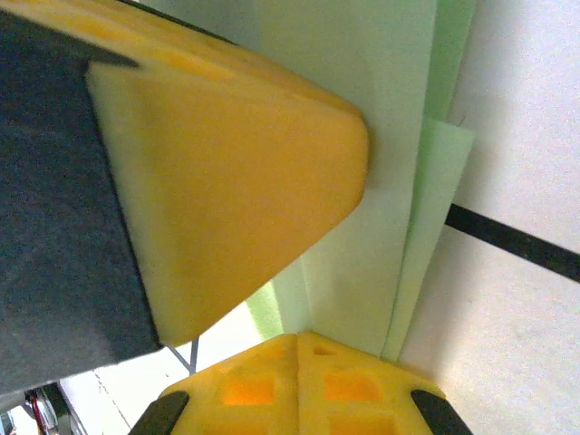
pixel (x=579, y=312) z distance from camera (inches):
2.1
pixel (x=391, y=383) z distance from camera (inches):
2.6
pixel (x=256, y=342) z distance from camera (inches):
4.3
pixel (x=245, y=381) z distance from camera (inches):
2.8
